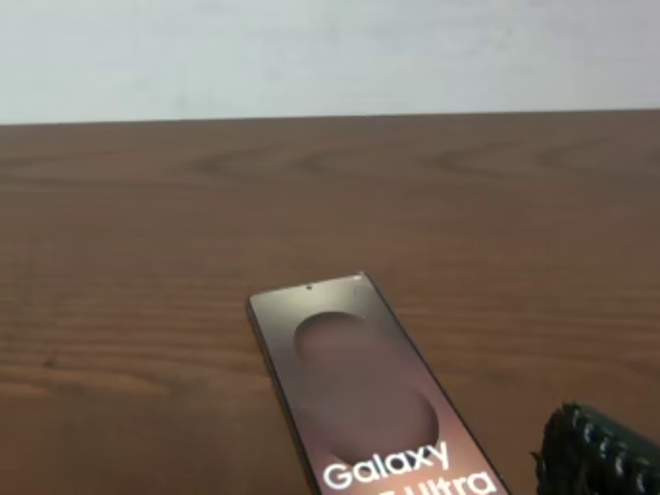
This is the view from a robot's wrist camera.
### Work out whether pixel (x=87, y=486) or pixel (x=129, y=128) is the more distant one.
pixel (x=129, y=128)

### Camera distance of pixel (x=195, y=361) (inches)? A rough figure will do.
13

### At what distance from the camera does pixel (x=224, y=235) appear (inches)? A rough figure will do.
17

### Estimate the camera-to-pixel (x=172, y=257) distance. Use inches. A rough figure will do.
16

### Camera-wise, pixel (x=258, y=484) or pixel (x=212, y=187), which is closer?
pixel (x=258, y=484)

